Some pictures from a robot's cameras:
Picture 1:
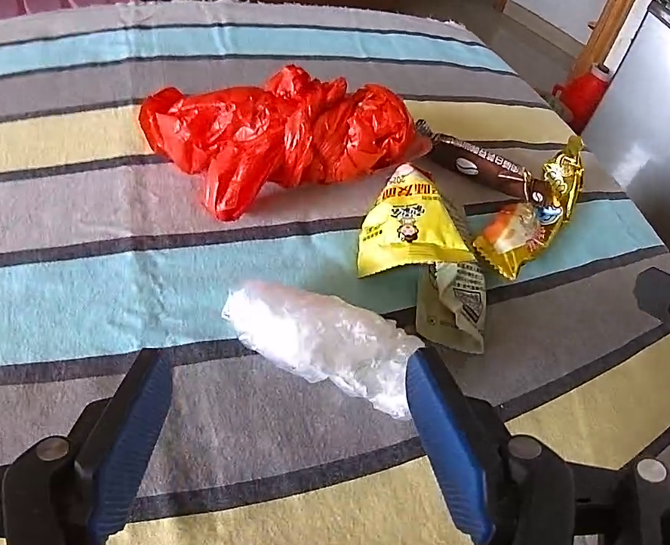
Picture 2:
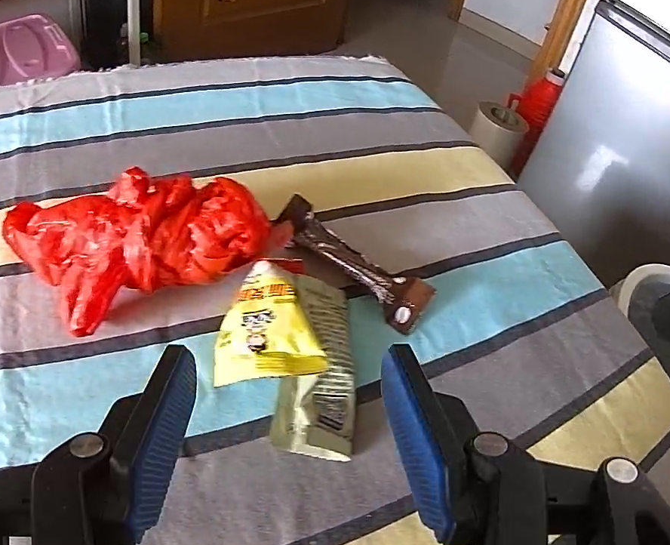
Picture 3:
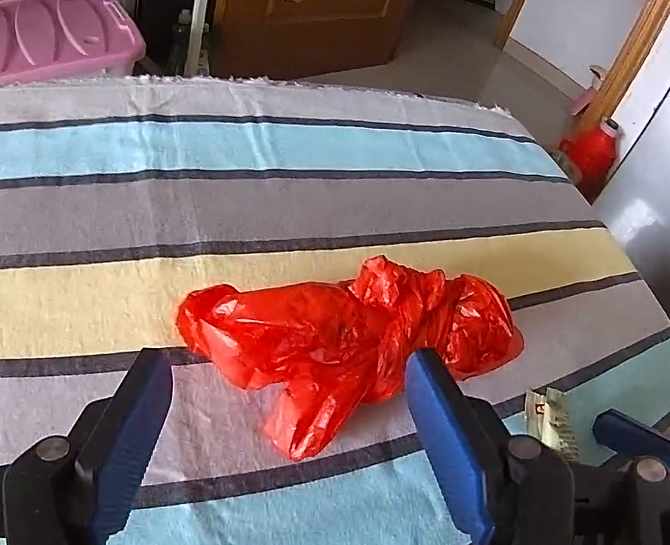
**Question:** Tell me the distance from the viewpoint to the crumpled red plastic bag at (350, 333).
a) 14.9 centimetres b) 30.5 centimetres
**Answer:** a)

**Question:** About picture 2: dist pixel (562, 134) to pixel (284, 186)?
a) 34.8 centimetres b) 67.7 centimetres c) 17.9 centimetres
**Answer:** b)

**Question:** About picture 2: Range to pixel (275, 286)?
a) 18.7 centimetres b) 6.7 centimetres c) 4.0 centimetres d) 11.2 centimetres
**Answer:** a)

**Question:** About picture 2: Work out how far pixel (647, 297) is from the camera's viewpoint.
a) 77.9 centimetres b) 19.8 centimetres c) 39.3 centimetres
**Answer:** c)

